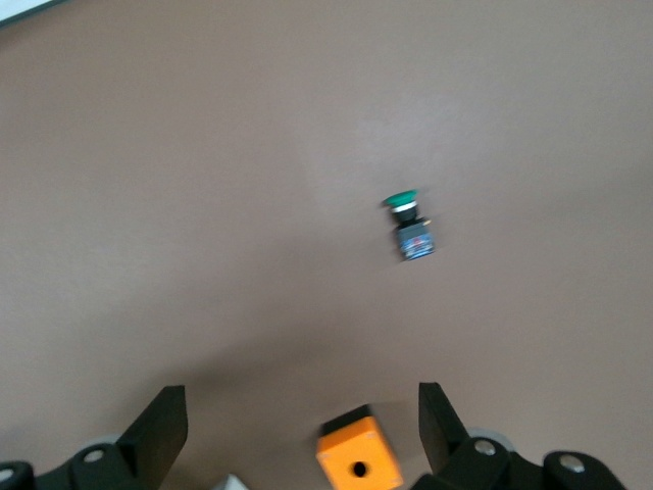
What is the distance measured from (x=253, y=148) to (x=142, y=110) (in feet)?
0.474

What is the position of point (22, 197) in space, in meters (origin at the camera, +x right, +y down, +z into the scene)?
(-0.392, -0.063, 0.500)

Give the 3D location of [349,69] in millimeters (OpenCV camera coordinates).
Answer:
(24, -209, 466)

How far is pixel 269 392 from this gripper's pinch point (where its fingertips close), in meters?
0.390

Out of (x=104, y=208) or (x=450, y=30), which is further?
(x=104, y=208)

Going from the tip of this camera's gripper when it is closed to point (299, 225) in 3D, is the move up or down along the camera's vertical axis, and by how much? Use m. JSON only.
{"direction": "up", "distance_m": 0.087}

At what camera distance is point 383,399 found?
520 mm

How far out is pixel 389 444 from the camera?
52.8 centimetres

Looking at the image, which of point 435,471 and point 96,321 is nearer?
point 435,471

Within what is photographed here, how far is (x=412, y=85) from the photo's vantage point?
46.6 centimetres

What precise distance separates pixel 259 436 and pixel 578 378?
0.427 m

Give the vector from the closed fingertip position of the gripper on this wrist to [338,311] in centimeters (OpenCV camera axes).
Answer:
(2.3, 2.4, 34.2)

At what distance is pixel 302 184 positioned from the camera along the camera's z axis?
486 mm

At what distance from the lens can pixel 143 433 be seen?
11.6 centimetres

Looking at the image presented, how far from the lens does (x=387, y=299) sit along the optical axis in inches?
19.75

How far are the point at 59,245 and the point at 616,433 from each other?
76.8cm

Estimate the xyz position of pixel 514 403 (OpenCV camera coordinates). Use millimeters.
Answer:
(244, 206, 515)

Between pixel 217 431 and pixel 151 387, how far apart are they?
0.353ft

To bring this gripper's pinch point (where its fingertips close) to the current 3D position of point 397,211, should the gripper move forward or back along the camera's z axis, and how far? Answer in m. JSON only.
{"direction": "forward", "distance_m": 0.298}

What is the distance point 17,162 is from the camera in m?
0.495

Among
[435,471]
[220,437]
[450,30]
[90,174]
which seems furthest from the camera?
[220,437]

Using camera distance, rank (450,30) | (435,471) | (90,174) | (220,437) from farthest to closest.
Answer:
(220,437) → (90,174) → (450,30) → (435,471)

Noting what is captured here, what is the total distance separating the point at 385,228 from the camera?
490mm

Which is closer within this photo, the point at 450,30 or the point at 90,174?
the point at 450,30

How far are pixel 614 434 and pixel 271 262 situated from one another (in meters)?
0.502

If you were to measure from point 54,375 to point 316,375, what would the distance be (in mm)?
357

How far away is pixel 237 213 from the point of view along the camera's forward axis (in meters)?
0.494
